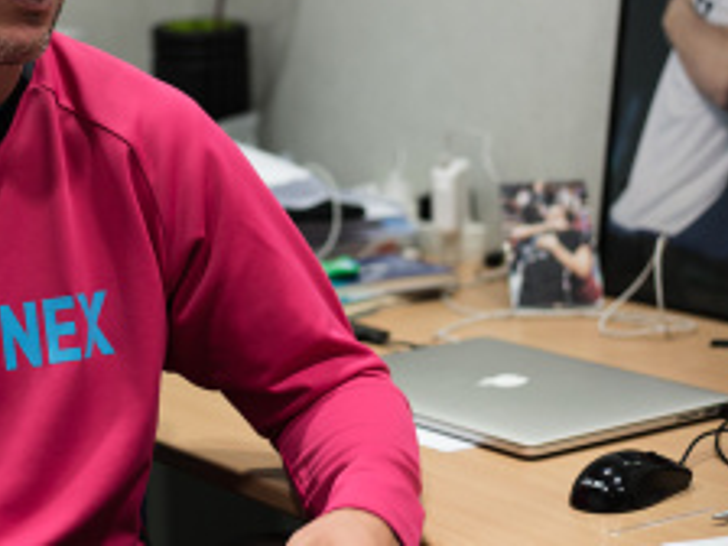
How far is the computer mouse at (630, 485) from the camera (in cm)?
146.7
